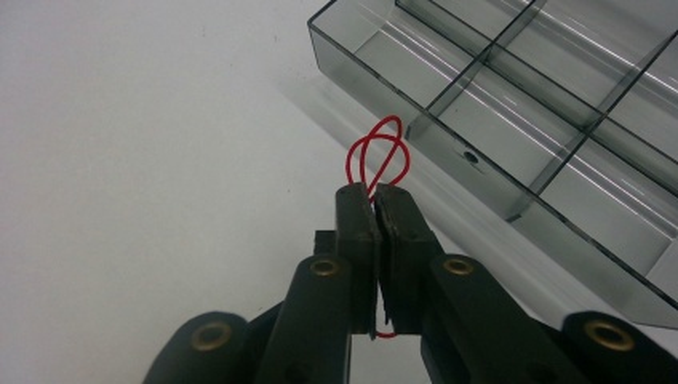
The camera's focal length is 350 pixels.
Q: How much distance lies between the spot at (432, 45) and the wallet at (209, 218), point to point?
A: Not visible.
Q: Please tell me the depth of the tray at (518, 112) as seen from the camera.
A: Approximately 7 inches.
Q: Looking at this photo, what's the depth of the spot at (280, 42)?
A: Approximately 8 inches.
